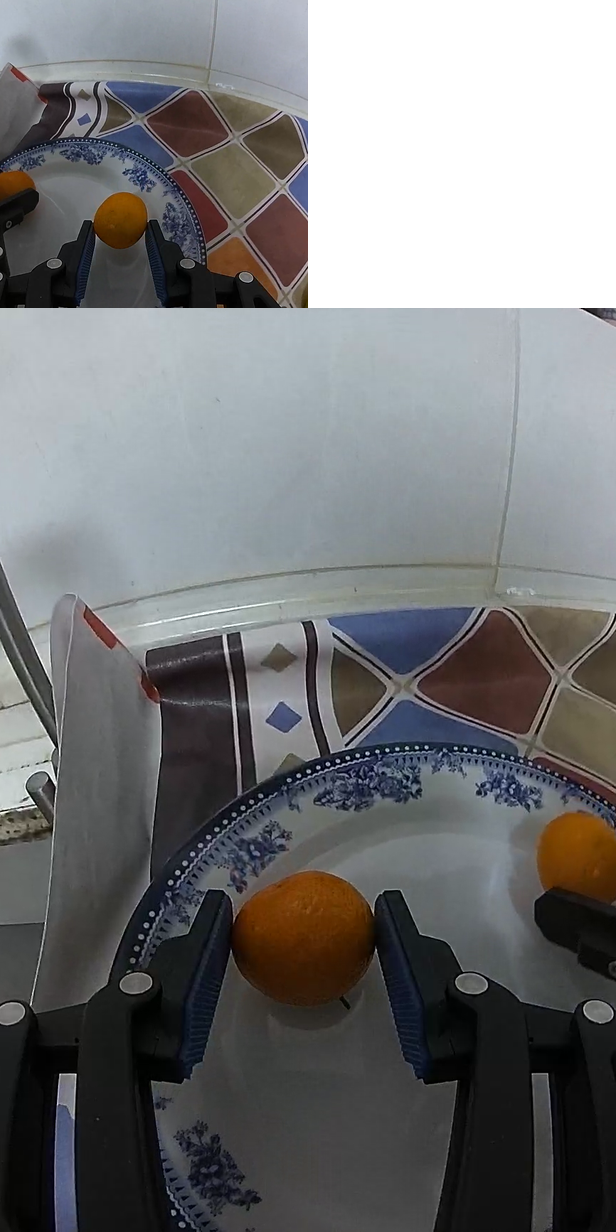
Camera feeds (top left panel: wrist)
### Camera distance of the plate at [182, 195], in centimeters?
The plate at [182, 195] sits about 14.7 cm away.

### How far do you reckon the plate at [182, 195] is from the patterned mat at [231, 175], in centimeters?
~6.1 cm

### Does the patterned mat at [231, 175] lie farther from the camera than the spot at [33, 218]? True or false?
true

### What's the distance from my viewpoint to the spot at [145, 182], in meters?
Somewhere near 0.157 m.

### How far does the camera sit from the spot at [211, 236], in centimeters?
The depth is 13.8 cm.

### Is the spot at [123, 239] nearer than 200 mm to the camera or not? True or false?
true

